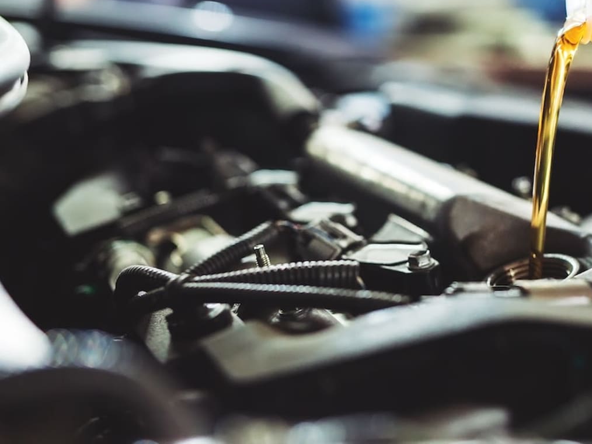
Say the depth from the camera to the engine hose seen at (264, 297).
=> The range from the camera to the engine hose seen at (264, 297) is 0.627 meters.
